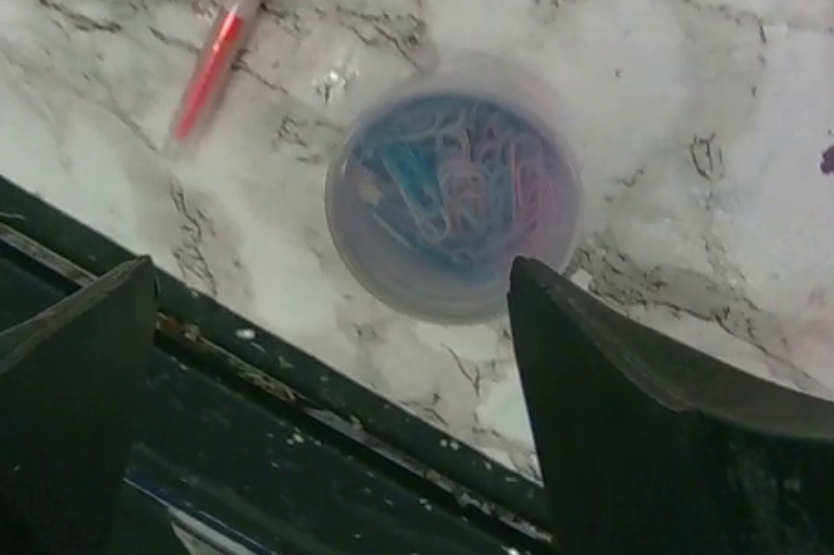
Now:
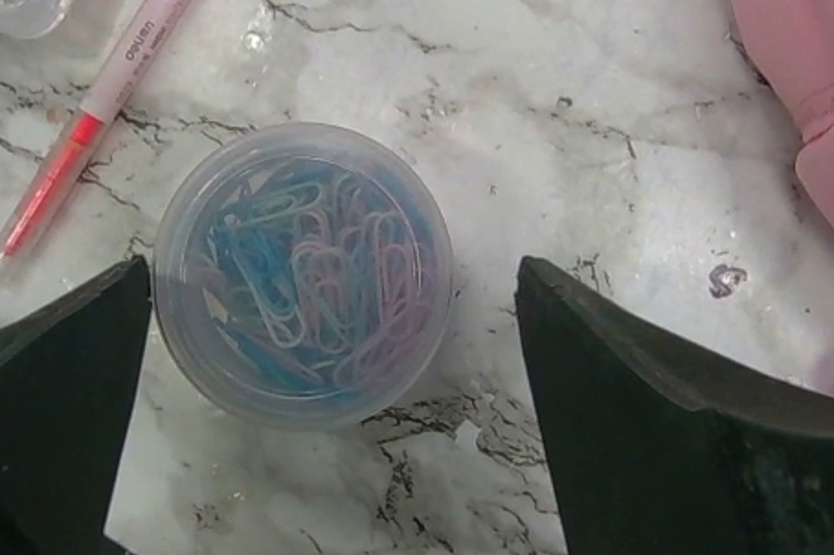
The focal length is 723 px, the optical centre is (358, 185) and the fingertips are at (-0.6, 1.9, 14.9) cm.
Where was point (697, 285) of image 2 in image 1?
[808, 162]
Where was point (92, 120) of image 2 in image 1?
[238, 20]
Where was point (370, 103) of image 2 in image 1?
out of view
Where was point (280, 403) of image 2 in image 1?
[425, 281]
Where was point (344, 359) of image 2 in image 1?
[483, 248]
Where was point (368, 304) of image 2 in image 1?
[503, 207]
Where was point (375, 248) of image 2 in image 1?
[510, 164]
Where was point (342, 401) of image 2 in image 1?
[480, 279]
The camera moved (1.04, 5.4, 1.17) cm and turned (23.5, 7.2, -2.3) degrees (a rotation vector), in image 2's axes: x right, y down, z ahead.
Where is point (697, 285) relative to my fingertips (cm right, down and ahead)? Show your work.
Match in image 1: (808, 162)
Lens distortion: small
With the camera's turn undone = (808, 162) rotated by (-23.5, -7.2, 2.3) degrees = (713, 481)
Shift in y = 481 - 285 = 196 px
Pixels from centre = 481 - 185 = 296 px
Depth = (focal length · move down - pixels from centre · move ahead) / shift = (723 · 5.4 - 296 · 1.17) / 196 = (3904.2 - 346.32) / 196 = 3557.88 / 196 = 18.2 cm
Right of the camera = (x - centre x) · depth / focal length = (697 - 358) · 18.2 / 723 = 8.5 cm
Down from the camera = (y - centre y) · depth / focal length = (285 - 185) · 18.2 / 723 = 2.5 cm
From the fingertips = (right, down, depth) - fingertips = (8.5, 2.5, 18.2) - (-0.6, 1.9, 14.9) = (9.1, 0.6, 3.3) cm
Between the fingers? no
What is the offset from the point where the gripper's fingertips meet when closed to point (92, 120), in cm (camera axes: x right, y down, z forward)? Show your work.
Match in image 1: (238, 20)
Lens distortion: small
With the camera's turn undone = (238, 20) rotated by (-23.5, -7.2, 2.3) degrees = (143, 314)
Shift in y = 314 - 120 = 194 px
Pixels from centre = 314 - 185 = 129 px
Depth = (focal length · move down - pixels from centre · move ahead) / shift = (723 · 5.4 - 129 · 1.17) / 194 = (3904.2 - 150.93) / 194 = 3753.27 / 194 = 19.3 cm
Right of the camera = (x - centre x) · depth / focal length = (92 - 358) · 19.3 / 723 = -7.1 cm
Down from the camera = (y - centre y) · depth / focal length = (120 - 185) · 19.3 / 723 = -1.7 cm
From the fingertips = (right, down, depth) - fingertips = (-7.1, -1.7, 19.3) - (-0.6, 1.9, 14.9) = (-6.5, -3.6, 4.4) cm
Between the fingers? no
